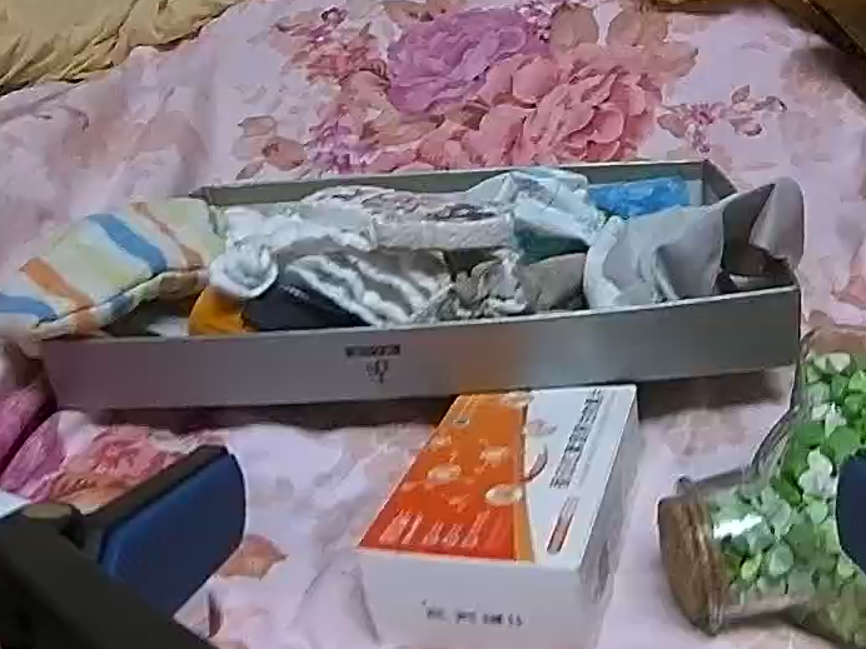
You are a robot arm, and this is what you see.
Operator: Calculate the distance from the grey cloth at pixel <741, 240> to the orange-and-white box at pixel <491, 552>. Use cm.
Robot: 18.7 cm
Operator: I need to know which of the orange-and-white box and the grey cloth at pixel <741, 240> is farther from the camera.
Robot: the grey cloth
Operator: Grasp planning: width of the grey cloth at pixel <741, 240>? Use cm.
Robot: 3.9 cm
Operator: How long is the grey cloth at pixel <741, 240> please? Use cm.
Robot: 10.6 cm
